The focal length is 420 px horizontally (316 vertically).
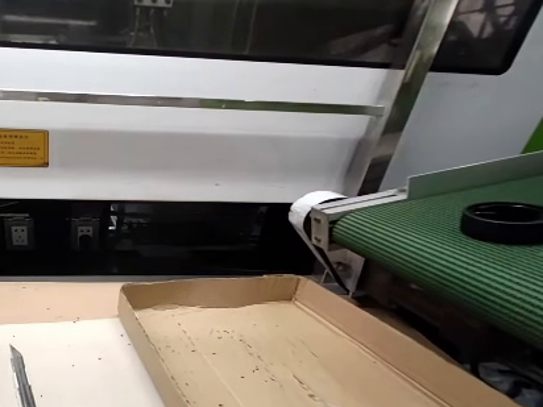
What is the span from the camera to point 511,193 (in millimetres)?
660

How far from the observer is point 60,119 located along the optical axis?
0.57 metres

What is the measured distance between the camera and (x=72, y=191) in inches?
25.56

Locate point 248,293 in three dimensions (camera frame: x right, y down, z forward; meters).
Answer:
(-0.037, 0.194, 0.704)

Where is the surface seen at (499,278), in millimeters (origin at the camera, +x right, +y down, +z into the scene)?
(189, 91, 471)

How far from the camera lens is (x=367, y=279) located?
29.51 inches

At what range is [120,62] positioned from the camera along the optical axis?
2.277ft

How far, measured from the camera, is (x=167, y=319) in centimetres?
59.9

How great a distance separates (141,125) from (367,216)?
360 mm

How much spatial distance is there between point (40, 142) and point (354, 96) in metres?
0.50

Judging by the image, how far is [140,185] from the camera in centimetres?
69.2

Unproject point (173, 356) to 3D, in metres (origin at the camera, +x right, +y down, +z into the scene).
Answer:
(-0.118, 0.261, 0.519)

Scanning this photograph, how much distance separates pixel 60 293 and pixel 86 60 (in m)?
0.54

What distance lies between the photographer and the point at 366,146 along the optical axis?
810mm

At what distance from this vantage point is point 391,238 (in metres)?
0.57

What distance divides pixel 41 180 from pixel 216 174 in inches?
11.80
